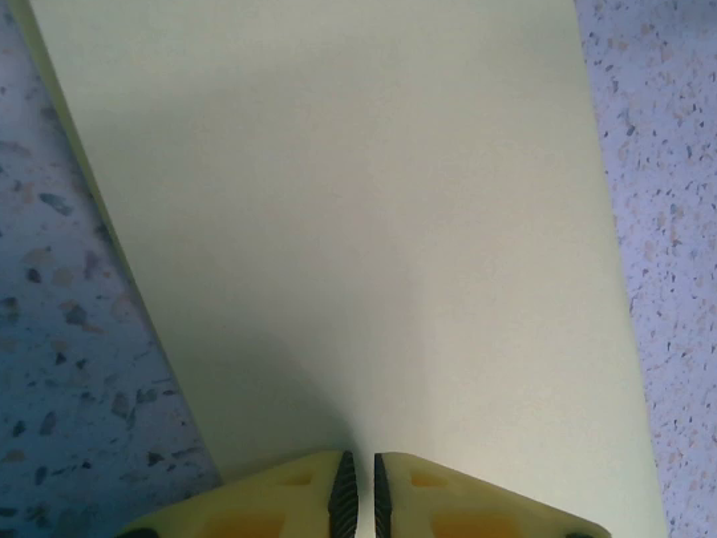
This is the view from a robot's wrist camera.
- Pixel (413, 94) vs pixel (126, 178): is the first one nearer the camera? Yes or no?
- No.
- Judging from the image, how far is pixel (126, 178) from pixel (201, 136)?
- 12 millimetres or so.
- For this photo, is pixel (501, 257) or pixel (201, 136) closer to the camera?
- That's pixel (201, 136).
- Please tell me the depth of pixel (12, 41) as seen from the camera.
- The camera is 62 millimetres from pixel (12, 41).
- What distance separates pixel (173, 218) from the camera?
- Somewhere near 73 millimetres.
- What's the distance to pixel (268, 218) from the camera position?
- I'd estimate 80 millimetres.
